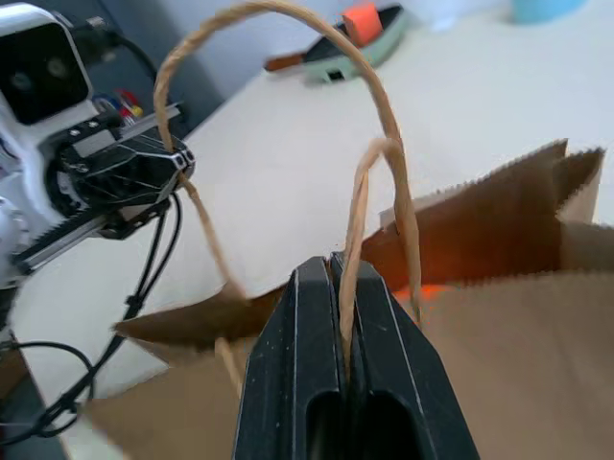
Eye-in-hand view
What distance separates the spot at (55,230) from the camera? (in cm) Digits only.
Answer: 17.0
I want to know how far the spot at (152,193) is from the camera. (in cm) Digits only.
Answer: 15.0
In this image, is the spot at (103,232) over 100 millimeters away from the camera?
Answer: yes
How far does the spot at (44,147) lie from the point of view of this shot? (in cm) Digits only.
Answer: 19.1
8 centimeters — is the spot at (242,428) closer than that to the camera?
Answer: yes
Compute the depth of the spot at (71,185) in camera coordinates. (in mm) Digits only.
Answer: 184
